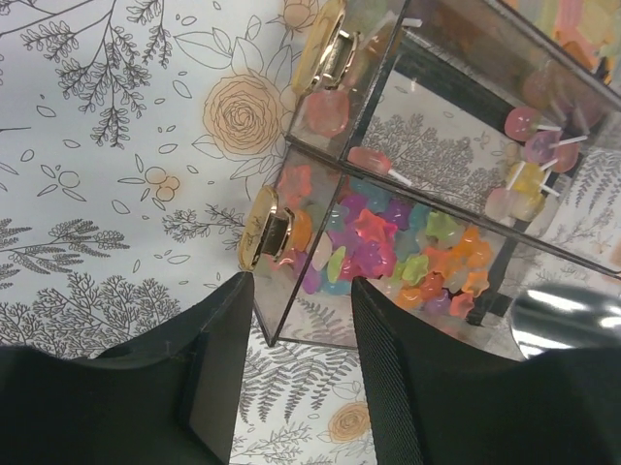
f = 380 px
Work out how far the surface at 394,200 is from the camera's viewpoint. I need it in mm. Depth: 223 mm.
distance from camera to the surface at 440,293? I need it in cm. 26.9 cm from the camera.
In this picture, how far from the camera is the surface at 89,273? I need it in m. 0.187 m or so.
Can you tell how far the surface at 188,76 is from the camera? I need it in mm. I'd estimate 171 mm.
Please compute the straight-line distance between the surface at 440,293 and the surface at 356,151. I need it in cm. About 12.8 cm.
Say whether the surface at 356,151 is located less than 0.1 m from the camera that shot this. no
